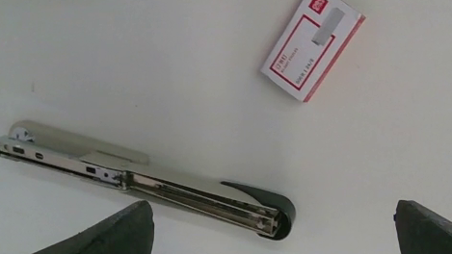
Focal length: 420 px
grip width for the red-and-white box ... 4.1 cm.
the red-and-white box length estimate ... 6.7 cm.
closest between the stapler at (39,144) and the red-and-white box ... The red-and-white box.
